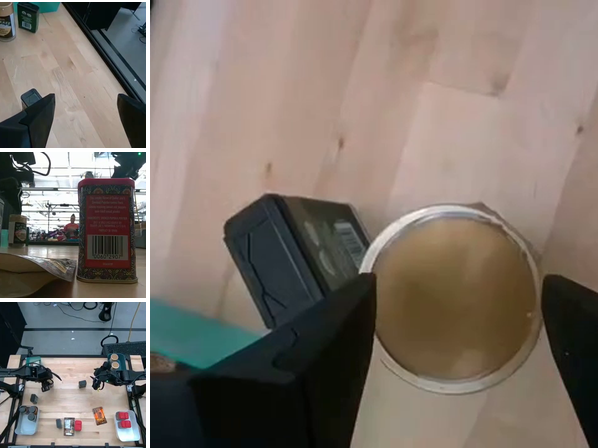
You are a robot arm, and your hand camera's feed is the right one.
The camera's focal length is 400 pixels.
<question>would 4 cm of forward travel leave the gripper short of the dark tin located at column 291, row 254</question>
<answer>Yes</answer>
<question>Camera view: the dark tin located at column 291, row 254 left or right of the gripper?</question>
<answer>left</answer>
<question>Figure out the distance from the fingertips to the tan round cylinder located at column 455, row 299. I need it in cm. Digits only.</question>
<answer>1</answer>
